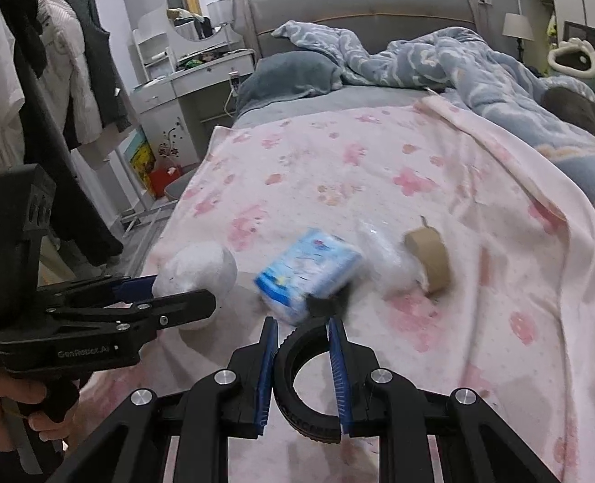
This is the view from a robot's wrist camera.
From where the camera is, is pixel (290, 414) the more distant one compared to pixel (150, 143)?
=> No
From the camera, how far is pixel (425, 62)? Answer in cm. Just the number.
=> 61.8
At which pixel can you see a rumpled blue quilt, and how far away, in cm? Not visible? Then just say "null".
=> (508, 80), 38.0 cm
